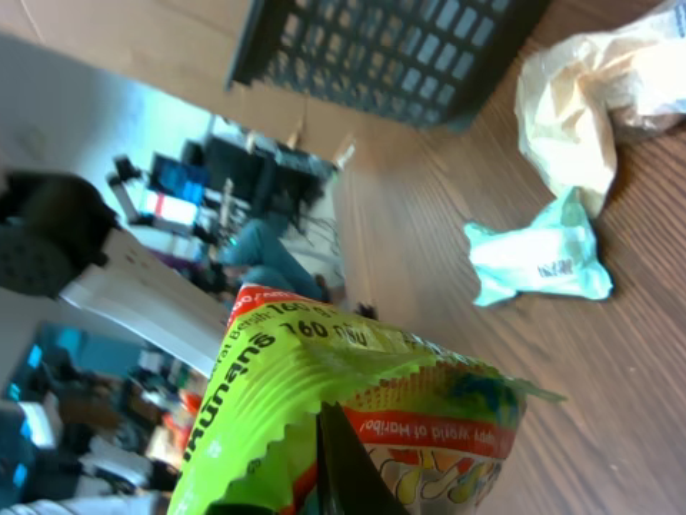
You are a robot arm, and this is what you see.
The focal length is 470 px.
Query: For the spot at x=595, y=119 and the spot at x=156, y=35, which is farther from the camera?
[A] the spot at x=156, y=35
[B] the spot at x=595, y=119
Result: A
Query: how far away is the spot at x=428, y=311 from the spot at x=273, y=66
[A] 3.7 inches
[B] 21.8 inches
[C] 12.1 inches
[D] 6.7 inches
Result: C
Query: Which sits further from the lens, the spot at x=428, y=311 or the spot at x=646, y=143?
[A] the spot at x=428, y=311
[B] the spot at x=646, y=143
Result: A
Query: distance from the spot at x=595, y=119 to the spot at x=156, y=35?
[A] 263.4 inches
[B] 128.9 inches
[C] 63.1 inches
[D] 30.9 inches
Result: D
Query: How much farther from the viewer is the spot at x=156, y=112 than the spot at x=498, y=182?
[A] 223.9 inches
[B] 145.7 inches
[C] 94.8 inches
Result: B
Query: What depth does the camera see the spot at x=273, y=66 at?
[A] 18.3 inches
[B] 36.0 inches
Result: A
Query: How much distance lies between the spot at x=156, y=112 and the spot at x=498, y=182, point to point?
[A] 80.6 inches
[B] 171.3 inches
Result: B
